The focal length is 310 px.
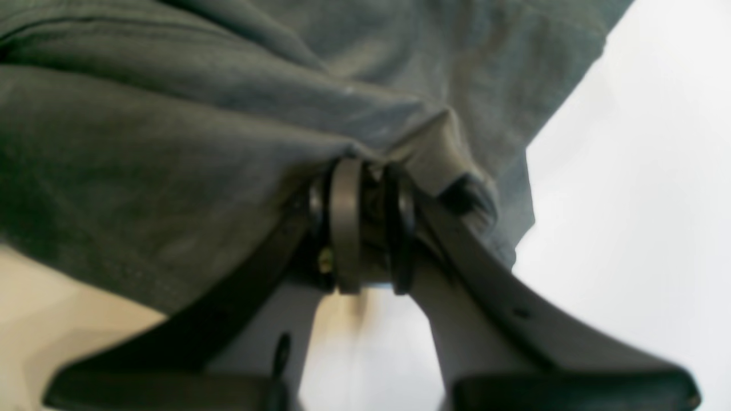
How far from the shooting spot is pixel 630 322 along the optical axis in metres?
0.171

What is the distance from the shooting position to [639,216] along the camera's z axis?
0.521ft

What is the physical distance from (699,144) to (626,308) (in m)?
0.094

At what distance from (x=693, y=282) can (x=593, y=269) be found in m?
0.077

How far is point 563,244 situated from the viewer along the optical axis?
15.1 centimetres

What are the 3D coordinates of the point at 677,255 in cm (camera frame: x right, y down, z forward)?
(17.2, 2.7, 17.1)

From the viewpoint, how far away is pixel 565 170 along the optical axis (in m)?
0.142

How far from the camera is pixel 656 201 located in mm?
160

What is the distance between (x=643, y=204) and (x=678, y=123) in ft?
0.145

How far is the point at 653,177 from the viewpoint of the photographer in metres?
0.157

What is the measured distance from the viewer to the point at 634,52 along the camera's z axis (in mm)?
146

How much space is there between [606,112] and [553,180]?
0.138ft

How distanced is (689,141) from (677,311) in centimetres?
9.8

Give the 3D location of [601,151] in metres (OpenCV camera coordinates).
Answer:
(0.111, -0.026, 0.147)

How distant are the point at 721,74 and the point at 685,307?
12.9 centimetres

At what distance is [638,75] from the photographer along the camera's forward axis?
14.7cm

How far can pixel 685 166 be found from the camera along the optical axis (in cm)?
16.0

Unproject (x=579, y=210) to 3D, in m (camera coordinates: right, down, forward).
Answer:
(0.102, 0.002, 0.150)
